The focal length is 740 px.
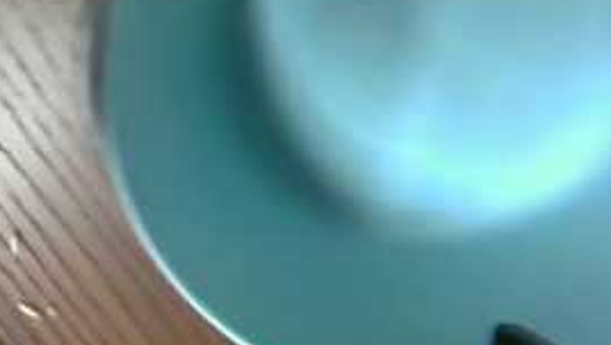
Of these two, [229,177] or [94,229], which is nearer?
[229,177]

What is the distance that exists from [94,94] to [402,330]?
0.09 m

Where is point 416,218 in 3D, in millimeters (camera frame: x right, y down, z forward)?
(25, 10, 180)

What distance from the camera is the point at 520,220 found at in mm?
177

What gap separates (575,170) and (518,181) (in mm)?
12

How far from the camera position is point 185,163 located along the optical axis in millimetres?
165

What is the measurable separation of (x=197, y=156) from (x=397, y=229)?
50 mm

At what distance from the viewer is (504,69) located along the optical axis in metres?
0.17

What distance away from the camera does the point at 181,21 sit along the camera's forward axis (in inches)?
6.19

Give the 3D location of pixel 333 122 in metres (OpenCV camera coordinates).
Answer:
(0.006, -0.012, 0.174)

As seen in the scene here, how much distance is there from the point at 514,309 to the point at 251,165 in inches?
2.58

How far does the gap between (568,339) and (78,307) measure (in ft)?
0.40

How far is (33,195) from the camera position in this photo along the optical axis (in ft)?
0.61

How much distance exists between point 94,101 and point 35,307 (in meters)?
0.07

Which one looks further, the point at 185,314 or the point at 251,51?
the point at 185,314

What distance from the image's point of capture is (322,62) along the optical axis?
169 mm

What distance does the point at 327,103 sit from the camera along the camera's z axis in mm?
172

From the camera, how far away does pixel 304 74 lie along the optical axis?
16.9cm

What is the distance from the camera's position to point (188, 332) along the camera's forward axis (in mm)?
206

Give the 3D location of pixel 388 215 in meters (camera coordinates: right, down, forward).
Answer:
(0.018, 0.010, 0.180)

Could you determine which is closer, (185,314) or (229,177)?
(229,177)
